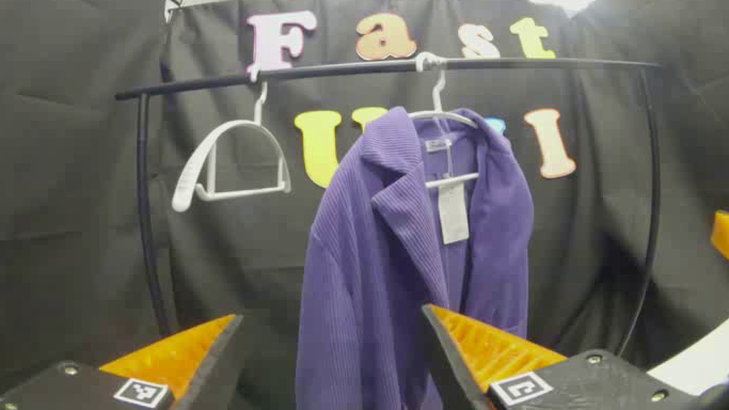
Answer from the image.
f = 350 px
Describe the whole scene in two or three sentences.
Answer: A clothing rail stands in front of dark fabric, holding a garment on one hanger and an empty white hanger beside it. Colorful cut-out letters are fixed to the backdrop. Gripper parts with orange fingers and black-and-white markers show along the bottom of the view.
The ribbed purple jacket at 385,266 from the black metal rail at 385,67, distance in cm? No need to be exact. Digits only.
Answer: 29
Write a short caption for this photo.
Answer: A purple ribbed jacket hangs on a rail in front of a dark, letter-decorated backdrop.
How far does the ribbed purple jacket at 385,266 lie from the point of view of this shot in cm? No need to be exact. Digits only.
Answer: 35
Please give distance of the spot at 153,83 from the spot at 304,152. [cm] No need to be exact. Digits only.
Answer: 70
Distance of the spot at 447,150 from the lens in cm? No need to be exact. Digits only.
Answer: 48
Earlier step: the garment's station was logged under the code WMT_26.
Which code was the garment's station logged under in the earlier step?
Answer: WMT_26
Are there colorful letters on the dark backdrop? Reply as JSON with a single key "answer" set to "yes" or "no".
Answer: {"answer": "yes"}
